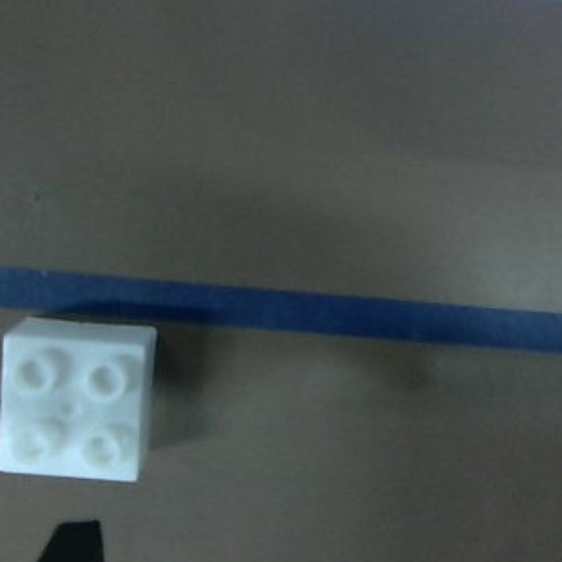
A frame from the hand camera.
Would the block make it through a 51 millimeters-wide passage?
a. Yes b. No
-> a.
